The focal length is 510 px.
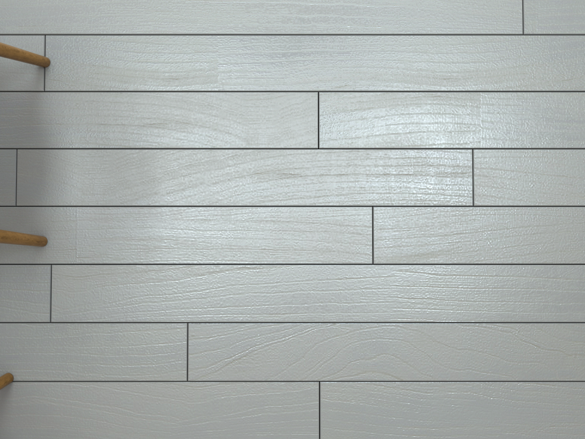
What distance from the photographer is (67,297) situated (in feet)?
3.74

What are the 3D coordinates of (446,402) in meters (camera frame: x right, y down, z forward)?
(0.34, 0.44, 1.13)

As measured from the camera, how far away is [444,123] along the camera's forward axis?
1.15 metres

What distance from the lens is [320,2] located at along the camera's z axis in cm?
116

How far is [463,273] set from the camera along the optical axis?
114 centimetres

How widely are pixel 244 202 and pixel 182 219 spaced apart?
5.8 inches

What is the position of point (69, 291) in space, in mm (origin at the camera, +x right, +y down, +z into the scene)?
(-502, 196, 1141)

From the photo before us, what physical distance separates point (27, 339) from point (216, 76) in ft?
2.39

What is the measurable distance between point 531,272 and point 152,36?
101 cm

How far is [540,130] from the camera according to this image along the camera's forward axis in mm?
1152

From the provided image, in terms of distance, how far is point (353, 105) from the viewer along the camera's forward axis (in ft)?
3.79

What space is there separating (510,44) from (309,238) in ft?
2.09

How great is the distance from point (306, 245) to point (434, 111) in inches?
16.6

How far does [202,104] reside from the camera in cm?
115

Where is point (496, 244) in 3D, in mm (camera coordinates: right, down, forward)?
(460, 92, 1144)

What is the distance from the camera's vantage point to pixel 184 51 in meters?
1.16

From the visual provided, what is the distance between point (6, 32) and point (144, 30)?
32cm

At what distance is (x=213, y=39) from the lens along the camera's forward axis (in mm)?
1158
